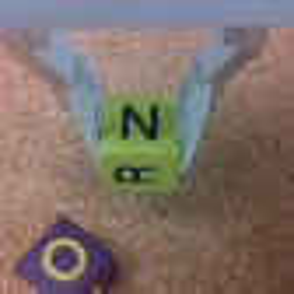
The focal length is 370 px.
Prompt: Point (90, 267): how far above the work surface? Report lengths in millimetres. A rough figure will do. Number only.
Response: 34

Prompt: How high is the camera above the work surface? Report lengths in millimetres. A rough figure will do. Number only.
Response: 212

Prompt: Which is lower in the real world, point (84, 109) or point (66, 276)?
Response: point (66, 276)

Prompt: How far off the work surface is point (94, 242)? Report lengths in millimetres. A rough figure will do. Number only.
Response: 34

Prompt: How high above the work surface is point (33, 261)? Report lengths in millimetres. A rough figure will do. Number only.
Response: 35

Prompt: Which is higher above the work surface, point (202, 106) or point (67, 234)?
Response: point (202, 106)

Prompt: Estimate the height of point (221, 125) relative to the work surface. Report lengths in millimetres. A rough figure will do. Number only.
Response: 0

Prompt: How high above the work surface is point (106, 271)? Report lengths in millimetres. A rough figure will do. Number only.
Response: 27

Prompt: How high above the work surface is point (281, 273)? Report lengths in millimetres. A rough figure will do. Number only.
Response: 0

